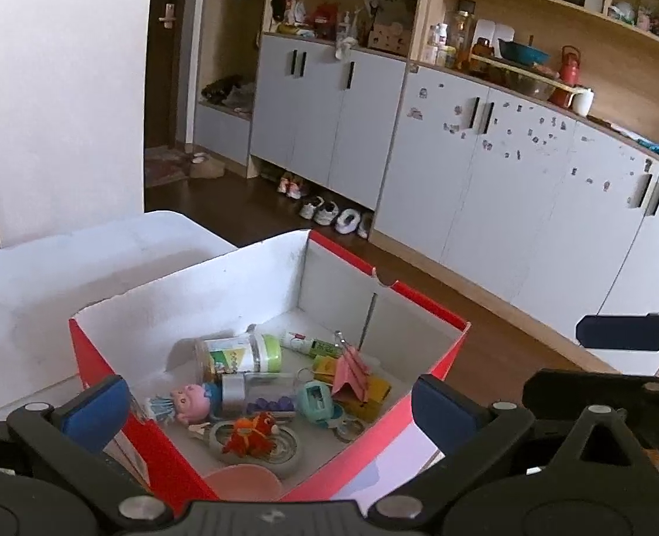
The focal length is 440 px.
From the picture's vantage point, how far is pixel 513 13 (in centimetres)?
168.0

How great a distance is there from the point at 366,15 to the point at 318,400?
2.364m

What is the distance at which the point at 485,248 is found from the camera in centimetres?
191.1

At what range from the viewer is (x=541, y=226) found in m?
1.713

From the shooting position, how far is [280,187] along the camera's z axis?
264.6 centimetres

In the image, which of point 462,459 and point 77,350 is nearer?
point 462,459

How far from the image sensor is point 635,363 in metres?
1.546

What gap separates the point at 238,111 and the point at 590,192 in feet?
6.903

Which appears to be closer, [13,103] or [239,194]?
[13,103]

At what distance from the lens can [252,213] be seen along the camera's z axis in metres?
2.416

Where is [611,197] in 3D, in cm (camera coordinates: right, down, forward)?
(113.9, -27.8, 147.9)

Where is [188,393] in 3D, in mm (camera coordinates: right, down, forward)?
(-117, 107, 348)

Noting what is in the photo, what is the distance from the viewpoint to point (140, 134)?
1.261 m

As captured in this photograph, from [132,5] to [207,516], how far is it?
1359 mm

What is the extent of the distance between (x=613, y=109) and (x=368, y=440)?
76.61 inches

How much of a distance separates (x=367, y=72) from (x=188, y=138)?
1.560 m

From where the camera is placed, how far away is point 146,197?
7.718 ft

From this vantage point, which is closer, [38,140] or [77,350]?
[77,350]

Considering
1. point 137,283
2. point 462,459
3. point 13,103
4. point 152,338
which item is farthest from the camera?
point 13,103

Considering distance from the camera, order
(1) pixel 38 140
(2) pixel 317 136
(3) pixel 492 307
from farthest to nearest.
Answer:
(2) pixel 317 136, (3) pixel 492 307, (1) pixel 38 140

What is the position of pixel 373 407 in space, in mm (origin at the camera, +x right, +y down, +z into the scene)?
(42, 127, 389)

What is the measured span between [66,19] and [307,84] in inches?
59.06

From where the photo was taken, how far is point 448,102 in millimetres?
1794
